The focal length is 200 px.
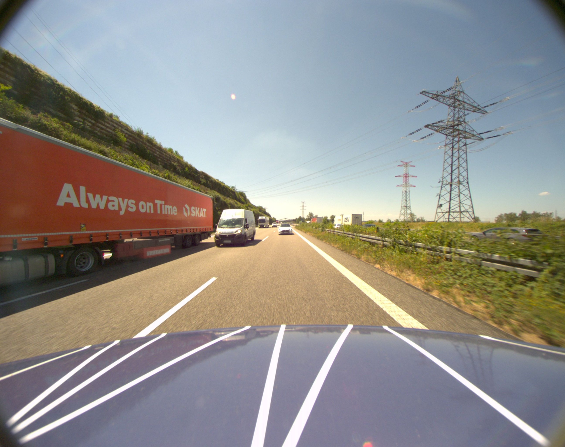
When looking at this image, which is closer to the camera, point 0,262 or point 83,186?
point 0,262

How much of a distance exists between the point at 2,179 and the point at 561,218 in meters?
38.1

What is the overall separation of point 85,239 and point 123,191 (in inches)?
94.3

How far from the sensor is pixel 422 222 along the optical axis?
132 ft

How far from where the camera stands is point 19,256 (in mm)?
4758

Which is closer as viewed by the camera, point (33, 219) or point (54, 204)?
point (33, 219)

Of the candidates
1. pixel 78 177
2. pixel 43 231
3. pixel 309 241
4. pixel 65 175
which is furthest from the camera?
pixel 309 241

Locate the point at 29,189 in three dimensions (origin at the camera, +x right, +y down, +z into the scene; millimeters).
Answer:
(-6349, -895, 4957)

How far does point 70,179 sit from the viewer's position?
5.92 meters

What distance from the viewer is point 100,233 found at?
6.85 meters

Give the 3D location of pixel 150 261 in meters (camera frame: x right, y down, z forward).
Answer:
(-6.30, 1.68, 9.40)

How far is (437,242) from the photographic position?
5.89m

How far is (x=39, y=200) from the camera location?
5153mm

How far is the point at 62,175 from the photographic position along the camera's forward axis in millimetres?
5712

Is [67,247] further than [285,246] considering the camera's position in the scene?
No

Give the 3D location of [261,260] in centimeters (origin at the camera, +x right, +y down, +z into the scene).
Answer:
(-99, 156, 896)

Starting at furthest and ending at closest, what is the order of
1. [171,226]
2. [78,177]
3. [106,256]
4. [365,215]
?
1. [365,215]
2. [171,226]
3. [106,256]
4. [78,177]

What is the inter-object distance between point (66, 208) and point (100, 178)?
1.60 meters

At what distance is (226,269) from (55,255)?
5221mm

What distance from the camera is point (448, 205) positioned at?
178ft

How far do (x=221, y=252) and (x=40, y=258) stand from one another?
6735 mm

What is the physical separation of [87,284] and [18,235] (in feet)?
6.29

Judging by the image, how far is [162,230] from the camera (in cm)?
1037
